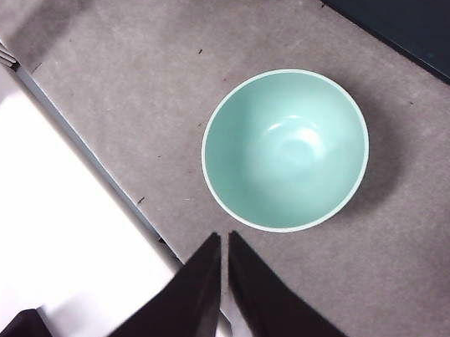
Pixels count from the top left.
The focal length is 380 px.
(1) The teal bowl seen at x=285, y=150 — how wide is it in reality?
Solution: approx. 11.8 centimeters
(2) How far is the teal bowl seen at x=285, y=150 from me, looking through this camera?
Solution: approx. 32.1 centimeters
